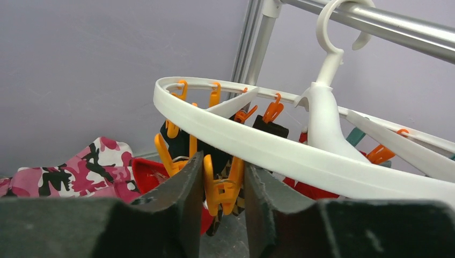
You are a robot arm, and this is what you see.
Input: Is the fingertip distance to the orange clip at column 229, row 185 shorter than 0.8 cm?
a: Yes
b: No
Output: b
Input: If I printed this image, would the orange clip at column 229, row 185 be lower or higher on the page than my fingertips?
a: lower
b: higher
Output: a
